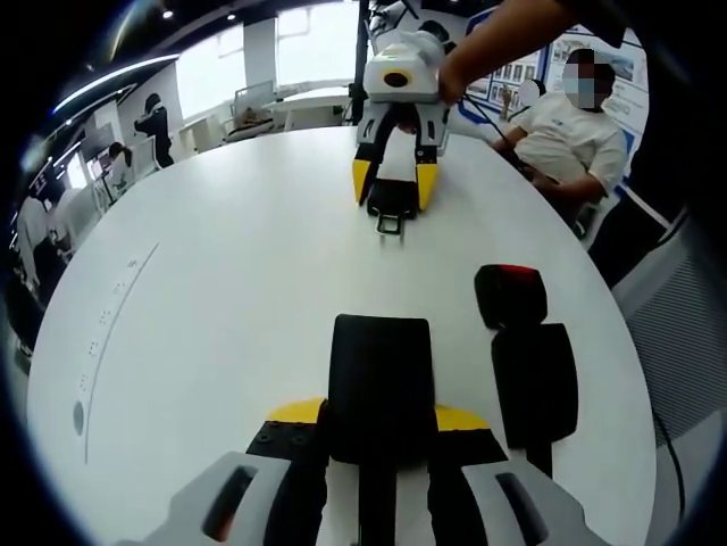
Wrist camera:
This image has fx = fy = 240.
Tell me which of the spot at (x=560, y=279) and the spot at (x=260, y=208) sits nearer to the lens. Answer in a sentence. Comparing the spot at (x=560, y=279) with the spot at (x=260, y=208), the nearer to the camera is the spot at (x=560, y=279).
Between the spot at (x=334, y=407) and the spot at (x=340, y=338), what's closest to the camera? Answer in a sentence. Of the spot at (x=334, y=407) and the spot at (x=340, y=338), nearest the camera position is the spot at (x=334, y=407).
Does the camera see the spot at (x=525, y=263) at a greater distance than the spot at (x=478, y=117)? No
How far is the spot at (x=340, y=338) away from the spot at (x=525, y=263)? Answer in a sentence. Between the spot at (x=340, y=338) and the spot at (x=525, y=263), the distance is 19.5 cm.
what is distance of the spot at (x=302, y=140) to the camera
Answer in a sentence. The picture puts the spot at (x=302, y=140) at a depth of 42.8 cm.
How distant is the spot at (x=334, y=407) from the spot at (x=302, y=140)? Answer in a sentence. The segment joining the spot at (x=302, y=140) and the spot at (x=334, y=407) has a length of 52.3 cm.
